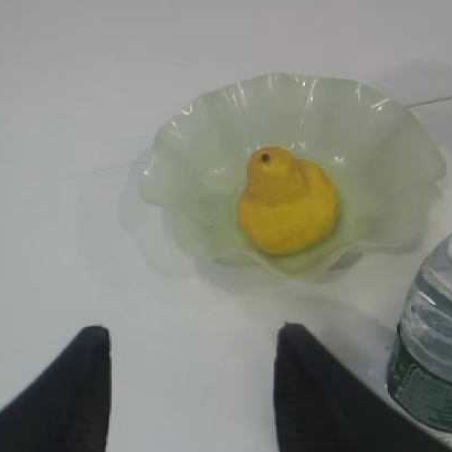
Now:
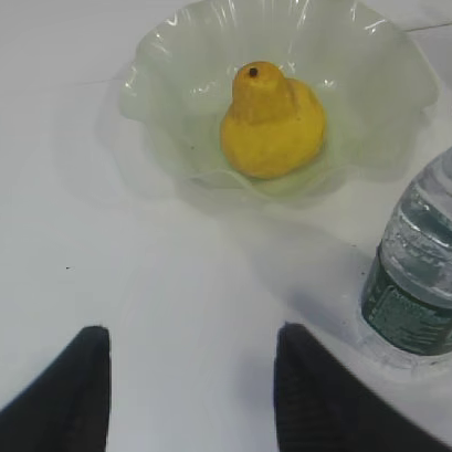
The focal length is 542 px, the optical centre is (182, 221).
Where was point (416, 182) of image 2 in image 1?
[427, 262]
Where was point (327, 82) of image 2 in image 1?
[338, 158]
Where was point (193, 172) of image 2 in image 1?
[213, 252]
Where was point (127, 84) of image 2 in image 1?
[146, 172]
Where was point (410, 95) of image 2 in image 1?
[419, 170]
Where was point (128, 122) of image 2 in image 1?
[149, 204]
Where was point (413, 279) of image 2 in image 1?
[435, 356]
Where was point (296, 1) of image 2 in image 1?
[303, 85]
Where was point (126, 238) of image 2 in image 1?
[150, 318]
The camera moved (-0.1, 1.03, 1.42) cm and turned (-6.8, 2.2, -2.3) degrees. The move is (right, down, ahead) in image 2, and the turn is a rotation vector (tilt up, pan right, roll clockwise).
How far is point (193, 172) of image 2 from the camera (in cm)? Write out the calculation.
Same point in image 1: (213, 252)
Lens distortion: small
Without the rotation = (213, 252) rotated by (6.8, -2.2, 2.3) degrees = (192, 188)
Parallax in y = 188 - 172 = 16 px
Pixels from centre = 188 - 221 = -33 px
Depth = (focal length × move down - pixels from centre × move ahead) / parallax = (542 × 1.03 - (-33) × 1.42) / 16 = (558.26 - (-46.86)) / 16 = 605.12 / 16 = 37.8 cm
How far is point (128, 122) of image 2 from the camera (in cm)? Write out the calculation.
Same point in image 1: (149, 204)
Lens distortion: small
Without the rotation = (149, 204) rotated by (6.8, -2.2, 2.3) degrees = (130, 137)
Parallax in y = 137 - 122 = 15 px
Pixels from centre = 137 - 221 = -84 px
Depth = (focal length × move down - pixels from centre × move ahead) / parallax = (542 × 1.03 - (-84) × 1.42) / 15 = (558.26 - (-119.28)) / 15 = 677.54 / 15 = 45.2 cm
